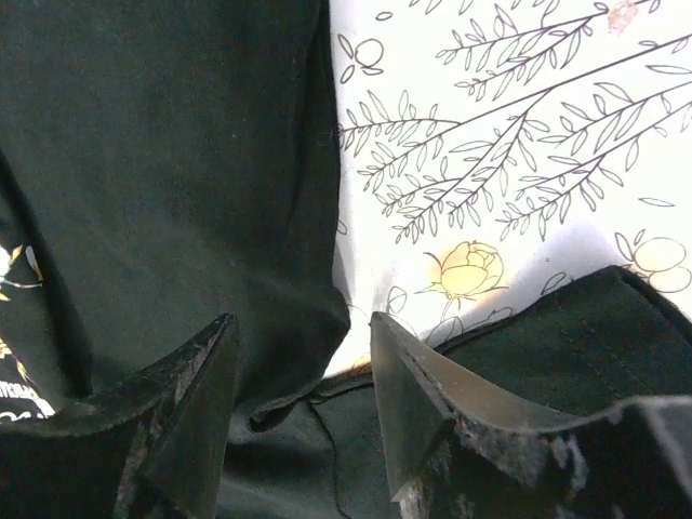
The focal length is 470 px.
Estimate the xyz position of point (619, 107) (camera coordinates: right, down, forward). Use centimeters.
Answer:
(5.9, -3.3, 10.6)

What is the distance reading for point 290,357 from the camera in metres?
0.171

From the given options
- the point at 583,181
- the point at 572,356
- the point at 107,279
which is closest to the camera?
the point at 583,181

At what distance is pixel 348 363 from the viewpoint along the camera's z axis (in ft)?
0.546

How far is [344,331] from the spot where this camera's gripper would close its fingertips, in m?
0.017

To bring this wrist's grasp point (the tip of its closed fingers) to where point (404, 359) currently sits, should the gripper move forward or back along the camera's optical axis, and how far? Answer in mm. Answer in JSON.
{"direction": "back", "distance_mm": 46}

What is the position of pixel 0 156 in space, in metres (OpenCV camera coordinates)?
(-0.129, -0.039, 0.163)

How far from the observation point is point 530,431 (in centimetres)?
4.4

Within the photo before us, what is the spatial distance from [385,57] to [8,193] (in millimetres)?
151

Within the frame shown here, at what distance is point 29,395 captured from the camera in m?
0.253

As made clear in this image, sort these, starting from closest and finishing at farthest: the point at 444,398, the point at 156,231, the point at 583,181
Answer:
the point at 444,398
the point at 583,181
the point at 156,231

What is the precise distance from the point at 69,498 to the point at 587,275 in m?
0.123

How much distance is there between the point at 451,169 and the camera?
122mm

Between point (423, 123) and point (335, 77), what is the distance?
0.082 feet

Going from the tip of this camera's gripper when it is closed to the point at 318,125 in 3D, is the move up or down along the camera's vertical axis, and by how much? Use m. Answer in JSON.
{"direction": "up", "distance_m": 0.056}

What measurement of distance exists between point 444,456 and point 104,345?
18.2cm

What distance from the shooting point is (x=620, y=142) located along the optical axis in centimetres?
10.9

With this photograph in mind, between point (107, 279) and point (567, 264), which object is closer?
point (567, 264)

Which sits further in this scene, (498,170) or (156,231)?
(156,231)

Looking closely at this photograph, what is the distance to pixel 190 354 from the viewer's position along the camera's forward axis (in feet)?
0.337

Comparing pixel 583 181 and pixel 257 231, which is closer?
pixel 583 181

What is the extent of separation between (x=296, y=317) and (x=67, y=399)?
5.36 inches

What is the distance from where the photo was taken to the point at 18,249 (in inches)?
6.85

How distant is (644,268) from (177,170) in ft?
0.433

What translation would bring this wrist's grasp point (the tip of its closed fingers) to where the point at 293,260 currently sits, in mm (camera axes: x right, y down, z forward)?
(-3, -20, 1)

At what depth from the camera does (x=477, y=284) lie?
0.449 feet

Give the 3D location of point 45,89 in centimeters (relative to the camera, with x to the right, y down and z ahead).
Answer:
(-9.8, -5.6, 14.4)
